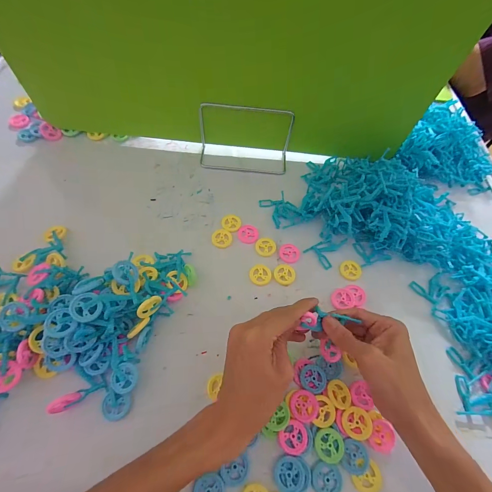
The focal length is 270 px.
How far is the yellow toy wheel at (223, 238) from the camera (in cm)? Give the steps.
Opposite edges: (211, 238), (232, 238)
Physical span ≈ 3.1 cm
Span in the image = 232 - 211 = 21 px
Distance from the camera = focal length × physical span / span in the image = 270 × 3.1 / 21 = 39.9 cm
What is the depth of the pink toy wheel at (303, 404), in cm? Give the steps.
Opposite edges: (303, 389), (303, 423)
Physical span ≈ 3.6 cm
Span in the image = 423 - 389 = 34 px
Distance from the camera = focal length × physical span / span in the image = 270 × 3.6 / 34 = 28.6 cm
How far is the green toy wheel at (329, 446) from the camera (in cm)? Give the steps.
Opposite edges: (329, 427), (329, 464)
Physical span ≈ 3.8 cm
Span in the image = 464 - 427 = 37 px
Distance from the camera = focal length × physical span / span in the image = 270 × 3.8 / 37 = 27.7 cm
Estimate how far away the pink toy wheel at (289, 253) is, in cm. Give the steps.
Opposite edges: (278, 253), (300, 253)
Physical span ≈ 3.2 cm
Span in the image = 300 - 278 = 22 px
Distance from the camera = focal length × physical span / span in the image = 270 × 3.2 / 22 = 39.3 cm
